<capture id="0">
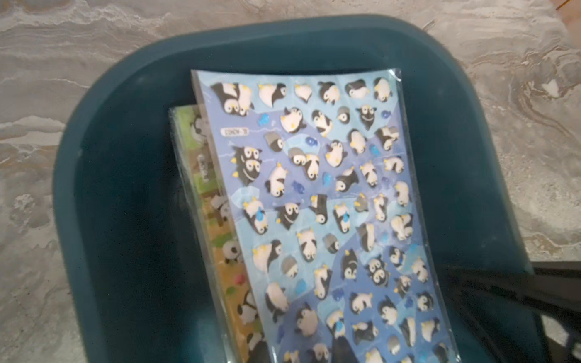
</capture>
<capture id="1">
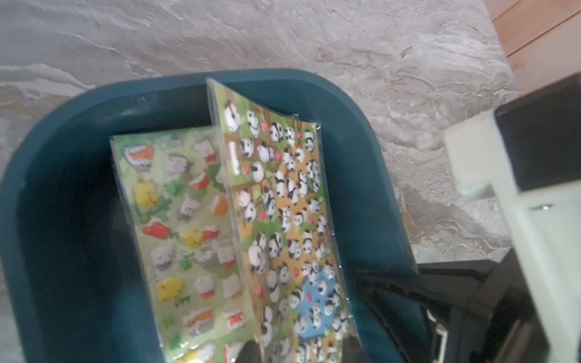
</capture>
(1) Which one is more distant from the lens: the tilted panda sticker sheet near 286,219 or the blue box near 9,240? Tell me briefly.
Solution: My answer is the tilted panda sticker sheet.
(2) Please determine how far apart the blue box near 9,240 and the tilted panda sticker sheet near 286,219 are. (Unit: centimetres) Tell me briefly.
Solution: Around 10.5 cm.
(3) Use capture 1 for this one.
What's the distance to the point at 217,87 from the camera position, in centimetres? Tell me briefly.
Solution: The camera is 11.7 cm from the point at 217,87.
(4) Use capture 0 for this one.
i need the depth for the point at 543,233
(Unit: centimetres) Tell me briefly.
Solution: Maybe 22.9 cm.
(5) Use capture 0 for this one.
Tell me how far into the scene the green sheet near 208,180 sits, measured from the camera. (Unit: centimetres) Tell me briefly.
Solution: It's 11.5 cm away.
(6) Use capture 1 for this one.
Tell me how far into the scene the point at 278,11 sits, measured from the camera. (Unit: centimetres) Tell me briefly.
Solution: 24.3 cm or so.
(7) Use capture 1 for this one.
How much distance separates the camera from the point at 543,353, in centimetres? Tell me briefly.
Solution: 9.5 cm.
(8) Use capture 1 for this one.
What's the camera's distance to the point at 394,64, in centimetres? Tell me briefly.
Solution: Approximately 28.0 cm.
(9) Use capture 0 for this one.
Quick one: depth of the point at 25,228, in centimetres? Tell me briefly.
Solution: About 15.6 cm.
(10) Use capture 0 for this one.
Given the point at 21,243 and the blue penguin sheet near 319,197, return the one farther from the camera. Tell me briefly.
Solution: Looks like the point at 21,243.
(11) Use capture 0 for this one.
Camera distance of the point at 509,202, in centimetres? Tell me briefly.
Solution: About 11.7 cm from the camera.
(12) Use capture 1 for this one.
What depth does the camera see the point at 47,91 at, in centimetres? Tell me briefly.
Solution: Estimated at 17.3 cm.
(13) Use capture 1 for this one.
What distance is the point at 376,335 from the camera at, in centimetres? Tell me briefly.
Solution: Looks like 16.4 cm.
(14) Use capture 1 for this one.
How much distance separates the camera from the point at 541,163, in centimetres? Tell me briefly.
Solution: Maybe 8.8 cm.
